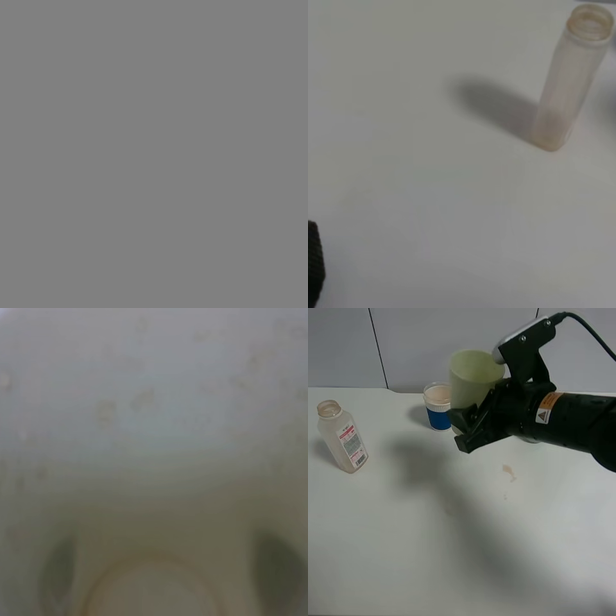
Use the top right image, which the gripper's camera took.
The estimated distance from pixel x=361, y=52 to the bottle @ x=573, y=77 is 28.5 centimetres.
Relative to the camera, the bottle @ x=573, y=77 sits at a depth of 34.3 centimetres.
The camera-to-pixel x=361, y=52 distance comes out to 50.4 centimetres.
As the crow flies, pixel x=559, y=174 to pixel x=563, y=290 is 12.1 centimetres.
